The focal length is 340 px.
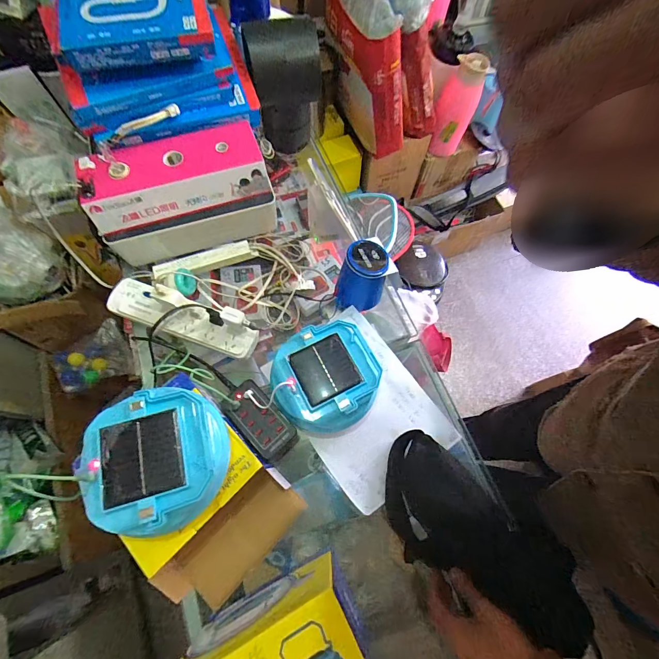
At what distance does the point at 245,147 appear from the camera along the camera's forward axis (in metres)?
0.61

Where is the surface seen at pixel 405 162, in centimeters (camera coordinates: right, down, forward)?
(28.0, -61.1, 124.1)

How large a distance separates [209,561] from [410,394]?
40.1 centimetres

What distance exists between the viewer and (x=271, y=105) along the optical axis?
0.69m

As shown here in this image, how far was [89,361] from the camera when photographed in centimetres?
110.8

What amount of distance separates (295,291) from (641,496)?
0.53 m

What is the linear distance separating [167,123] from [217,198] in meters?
0.14

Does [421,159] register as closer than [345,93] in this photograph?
No

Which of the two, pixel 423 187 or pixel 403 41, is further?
pixel 423 187

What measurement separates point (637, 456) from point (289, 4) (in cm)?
124.6

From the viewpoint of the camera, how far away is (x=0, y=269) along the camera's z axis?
813mm

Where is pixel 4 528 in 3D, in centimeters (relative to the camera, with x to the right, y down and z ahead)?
(-84.6, 51.9, 88.1)

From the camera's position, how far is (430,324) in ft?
3.88

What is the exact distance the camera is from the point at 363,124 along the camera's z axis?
109.0 cm

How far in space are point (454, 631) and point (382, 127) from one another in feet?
3.84

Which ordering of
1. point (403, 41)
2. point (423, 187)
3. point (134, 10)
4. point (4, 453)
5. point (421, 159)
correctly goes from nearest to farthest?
1. point (134, 10)
2. point (403, 41)
3. point (4, 453)
4. point (421, 159)
5. point (423, 187)

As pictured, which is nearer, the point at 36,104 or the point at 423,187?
the point at 36,104

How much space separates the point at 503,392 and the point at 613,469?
1.17 meters

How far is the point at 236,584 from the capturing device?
48.2cm

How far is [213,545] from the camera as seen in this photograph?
495 millimetres

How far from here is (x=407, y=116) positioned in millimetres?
1072

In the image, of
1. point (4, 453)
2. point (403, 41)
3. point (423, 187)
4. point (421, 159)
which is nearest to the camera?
point (403, 41)

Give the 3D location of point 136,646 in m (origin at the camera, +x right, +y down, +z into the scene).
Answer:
(-0.559, 0.920, 0.980)
